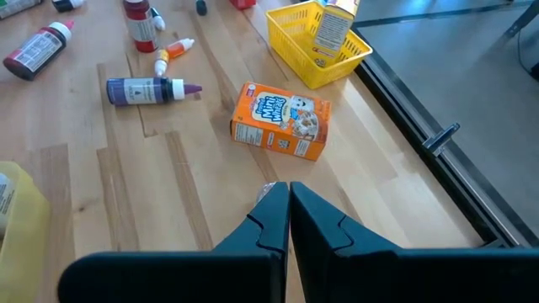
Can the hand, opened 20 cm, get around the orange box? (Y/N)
Y
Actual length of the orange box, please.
Roughly 12.0 cm.
